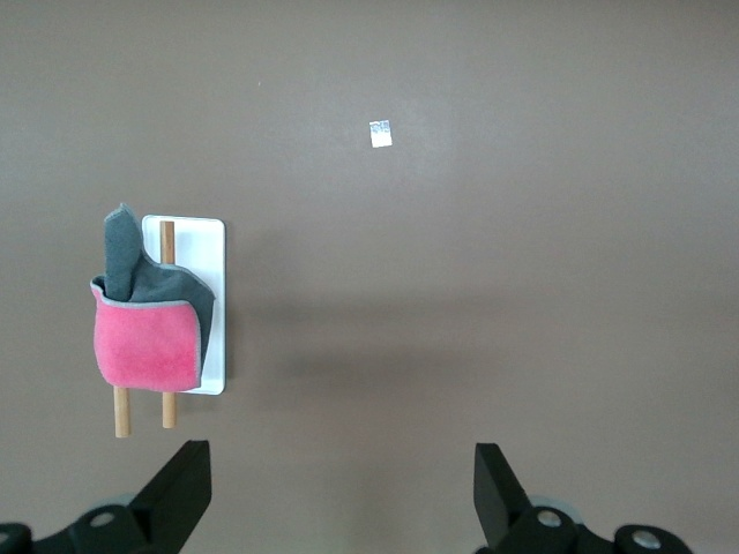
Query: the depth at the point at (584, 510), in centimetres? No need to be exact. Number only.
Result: 64
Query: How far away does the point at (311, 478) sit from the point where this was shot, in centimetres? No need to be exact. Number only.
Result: 63
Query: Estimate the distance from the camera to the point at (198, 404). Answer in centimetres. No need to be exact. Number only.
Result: 61
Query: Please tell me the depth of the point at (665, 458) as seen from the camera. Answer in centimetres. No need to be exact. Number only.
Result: 62
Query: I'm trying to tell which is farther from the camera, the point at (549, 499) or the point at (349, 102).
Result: point at (549, 499)
